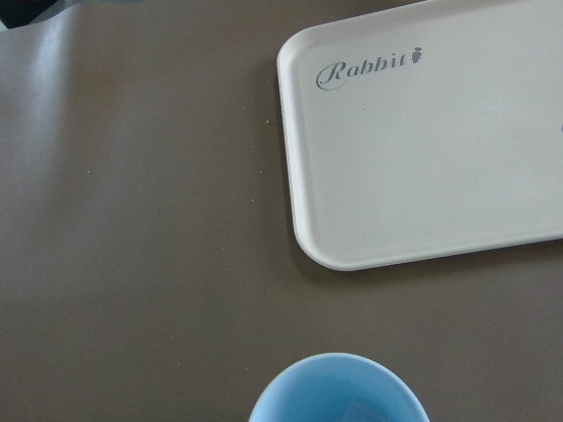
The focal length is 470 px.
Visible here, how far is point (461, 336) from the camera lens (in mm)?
274

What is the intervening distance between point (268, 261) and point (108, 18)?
334 mm

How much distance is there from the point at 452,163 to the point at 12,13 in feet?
2.17

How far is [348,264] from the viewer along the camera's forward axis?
0.991 ft

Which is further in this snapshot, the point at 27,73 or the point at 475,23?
the point at 27,73

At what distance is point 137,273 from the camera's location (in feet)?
1.11

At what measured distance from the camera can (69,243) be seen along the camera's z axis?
363mm

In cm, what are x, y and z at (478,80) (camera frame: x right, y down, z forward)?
(14.9, -9.9, 35.4)

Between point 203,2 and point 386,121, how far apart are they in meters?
0.24

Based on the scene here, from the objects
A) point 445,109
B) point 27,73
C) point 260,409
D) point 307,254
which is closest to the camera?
point 260,409

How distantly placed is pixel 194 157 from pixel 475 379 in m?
0.25

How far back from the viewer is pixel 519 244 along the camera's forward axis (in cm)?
28.8

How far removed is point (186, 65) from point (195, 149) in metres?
0.10

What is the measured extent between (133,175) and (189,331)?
14.2cm

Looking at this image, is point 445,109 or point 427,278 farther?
point 445,109

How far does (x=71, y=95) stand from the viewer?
442 millimetres

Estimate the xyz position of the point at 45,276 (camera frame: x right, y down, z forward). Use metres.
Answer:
(-0.177, 0.049, 0.354)

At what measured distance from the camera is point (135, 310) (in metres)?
0.33

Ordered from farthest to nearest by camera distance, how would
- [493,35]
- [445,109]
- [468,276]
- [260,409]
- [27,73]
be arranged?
[27,73]
[493,35]
[445,109]
[468,276]
[260,409]

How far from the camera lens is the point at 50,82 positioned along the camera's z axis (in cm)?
45.8

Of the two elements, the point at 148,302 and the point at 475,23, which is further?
the point at 475,23

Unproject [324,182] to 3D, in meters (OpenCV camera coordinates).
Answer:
(0.031, -0.020, 0.340)

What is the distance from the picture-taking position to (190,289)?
32.4cm
